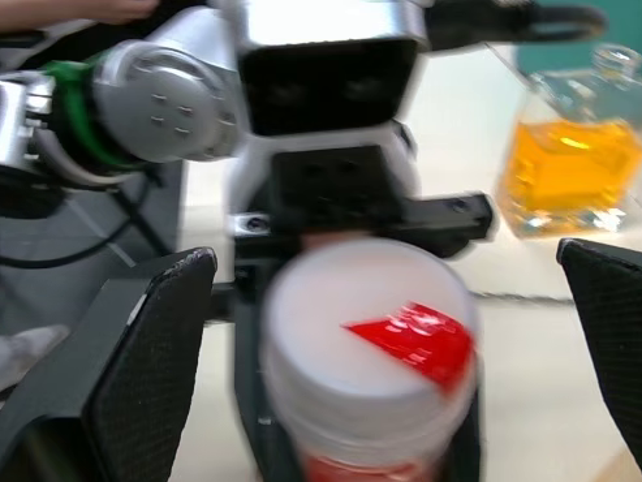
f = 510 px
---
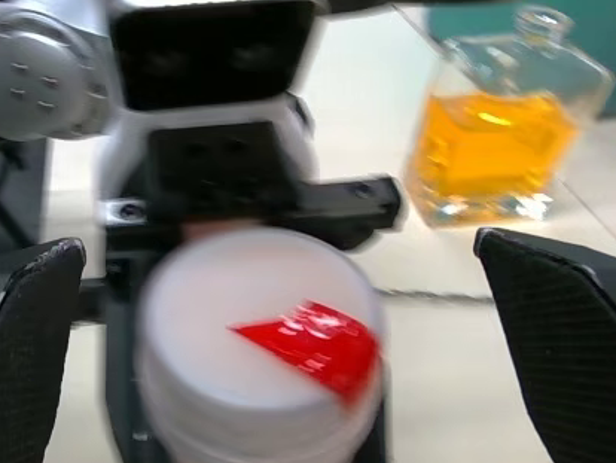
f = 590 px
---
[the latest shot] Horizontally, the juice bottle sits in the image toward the right.
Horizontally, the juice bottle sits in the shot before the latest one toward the right.
